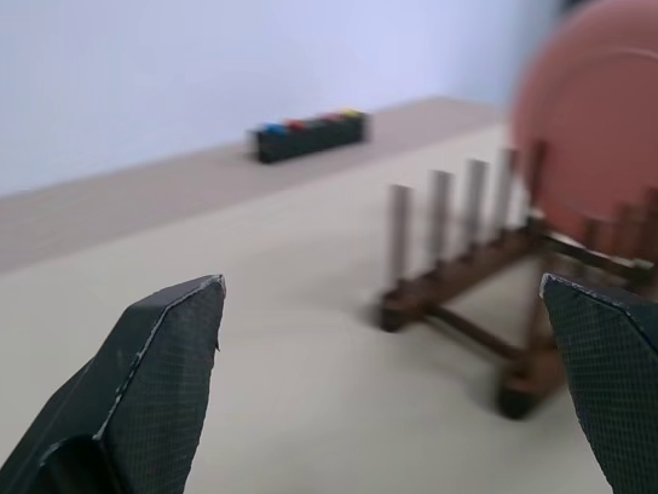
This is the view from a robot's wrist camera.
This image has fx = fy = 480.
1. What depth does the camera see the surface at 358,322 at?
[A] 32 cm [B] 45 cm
[A] 32 cm
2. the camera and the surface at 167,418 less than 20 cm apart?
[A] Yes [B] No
[A] Yes
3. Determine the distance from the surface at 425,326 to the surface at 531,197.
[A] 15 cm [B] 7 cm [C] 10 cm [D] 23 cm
[A] 15 cm
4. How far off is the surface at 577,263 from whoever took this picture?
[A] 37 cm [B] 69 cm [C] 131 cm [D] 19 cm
[A] 37 cm
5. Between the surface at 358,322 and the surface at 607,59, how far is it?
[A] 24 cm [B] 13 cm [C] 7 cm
[A] 24 cm
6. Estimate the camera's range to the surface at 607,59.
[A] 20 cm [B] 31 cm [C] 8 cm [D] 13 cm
[B] 31 cm
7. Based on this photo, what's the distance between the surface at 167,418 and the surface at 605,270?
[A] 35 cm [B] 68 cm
[A] 35 cm
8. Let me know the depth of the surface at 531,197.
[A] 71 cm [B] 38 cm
[B] 38 cm
